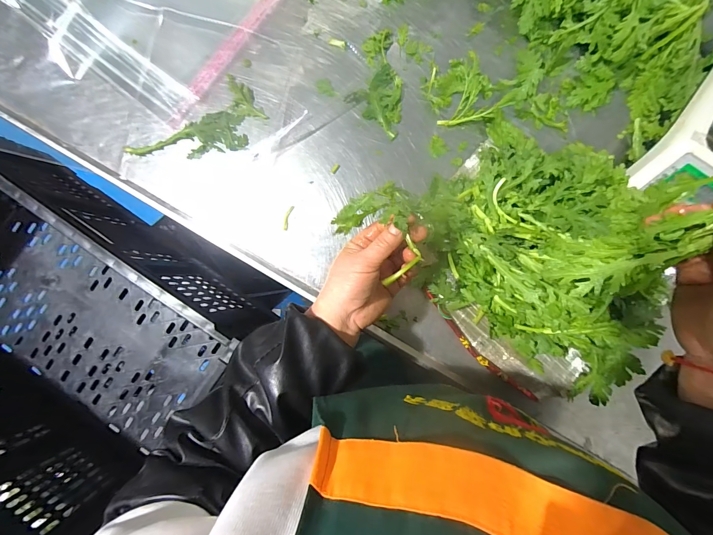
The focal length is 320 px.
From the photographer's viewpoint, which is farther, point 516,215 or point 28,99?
point 28,99

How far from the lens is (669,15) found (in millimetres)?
378

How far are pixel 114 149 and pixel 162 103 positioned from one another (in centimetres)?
9.3

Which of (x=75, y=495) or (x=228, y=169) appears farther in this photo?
(x=75, y=495)

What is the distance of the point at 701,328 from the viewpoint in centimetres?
21.4

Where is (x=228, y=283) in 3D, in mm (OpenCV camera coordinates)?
(-241, 30, 605)

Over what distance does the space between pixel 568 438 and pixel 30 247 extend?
0.970 m

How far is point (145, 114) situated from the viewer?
43.6 cm

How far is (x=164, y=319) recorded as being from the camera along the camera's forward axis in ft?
2.082

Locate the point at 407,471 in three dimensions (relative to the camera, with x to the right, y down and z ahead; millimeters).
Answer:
(29, 114, 179)

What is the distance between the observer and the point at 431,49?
1.413 feet

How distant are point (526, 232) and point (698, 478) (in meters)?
0.232

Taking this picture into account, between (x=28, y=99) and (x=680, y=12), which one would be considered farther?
(x=28, y=99)

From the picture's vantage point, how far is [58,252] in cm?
64.5

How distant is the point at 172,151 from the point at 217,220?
112mm

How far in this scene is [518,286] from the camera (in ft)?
1.120

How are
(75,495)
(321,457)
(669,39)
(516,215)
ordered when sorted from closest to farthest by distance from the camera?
(321,457) < (516,215) < (669,39) < (75,495)

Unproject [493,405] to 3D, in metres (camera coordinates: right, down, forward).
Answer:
(0.115, 0.115, 0.265)

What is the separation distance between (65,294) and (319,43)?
66.6cm

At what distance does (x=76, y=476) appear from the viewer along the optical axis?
1.773 ft

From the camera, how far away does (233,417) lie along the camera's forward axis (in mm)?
273

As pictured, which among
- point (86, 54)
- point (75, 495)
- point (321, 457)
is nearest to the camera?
point (321, 457)

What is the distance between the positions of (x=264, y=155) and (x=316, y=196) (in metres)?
0.089
